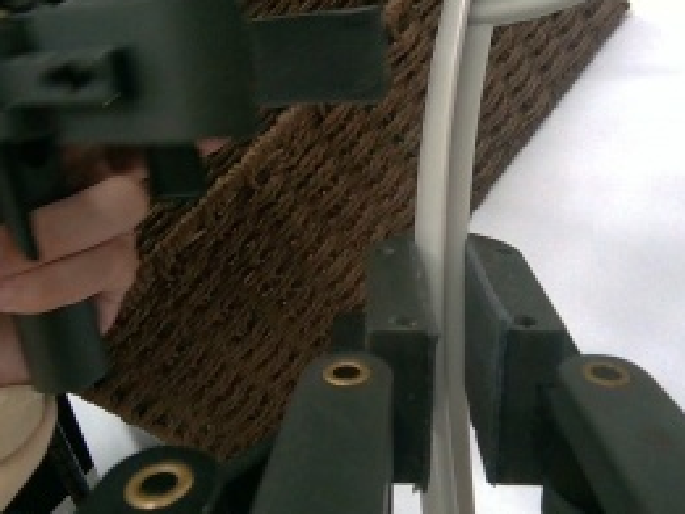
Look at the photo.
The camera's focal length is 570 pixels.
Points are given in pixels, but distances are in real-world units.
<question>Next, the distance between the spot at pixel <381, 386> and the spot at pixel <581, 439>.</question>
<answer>0.023 meters.</answer>
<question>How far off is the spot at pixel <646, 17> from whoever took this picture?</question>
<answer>0.339 meters.</answer>
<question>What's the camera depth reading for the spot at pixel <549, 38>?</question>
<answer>0.319 meters.</answer>
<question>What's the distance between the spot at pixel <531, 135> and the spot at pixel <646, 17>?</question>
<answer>0.108 meters.</answer>
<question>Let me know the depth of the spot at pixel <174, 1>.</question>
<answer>0.110 meters.</answer>
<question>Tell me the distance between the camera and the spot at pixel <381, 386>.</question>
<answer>0.066 meters.</answer>
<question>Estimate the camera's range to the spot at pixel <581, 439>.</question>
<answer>0.061 meters.</answer>
